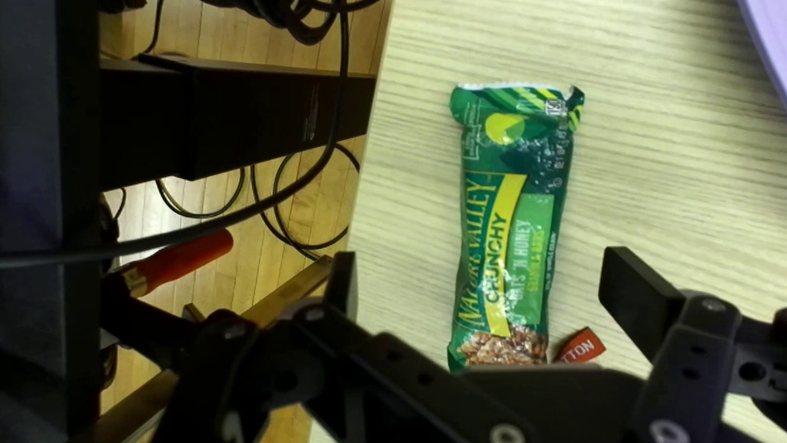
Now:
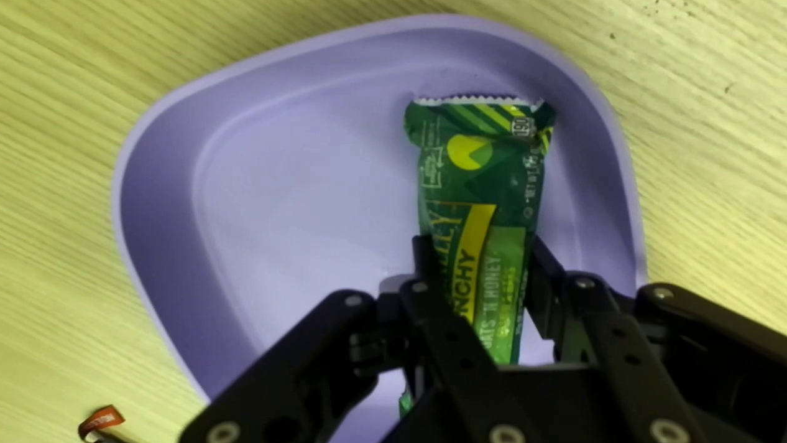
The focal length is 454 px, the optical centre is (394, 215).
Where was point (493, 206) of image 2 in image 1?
moved
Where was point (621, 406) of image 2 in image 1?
on the gripper
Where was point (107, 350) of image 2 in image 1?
[588, 237]
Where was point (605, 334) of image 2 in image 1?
on the gripper
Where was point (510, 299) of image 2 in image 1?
moved
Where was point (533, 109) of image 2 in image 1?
moved
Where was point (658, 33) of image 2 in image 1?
out of view
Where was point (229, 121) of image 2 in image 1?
out of view
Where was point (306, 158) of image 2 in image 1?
out of view
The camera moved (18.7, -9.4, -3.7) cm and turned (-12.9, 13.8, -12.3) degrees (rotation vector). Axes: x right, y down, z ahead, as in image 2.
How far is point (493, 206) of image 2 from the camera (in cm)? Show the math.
Same point in image 1: it moved, so can't triangulate
Depth by eye ≈ 14.2 cm
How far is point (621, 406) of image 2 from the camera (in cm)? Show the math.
Same point in image 1: it moves with the camera, so can't triangulate
Depth by eye ≈ 7.6 cm
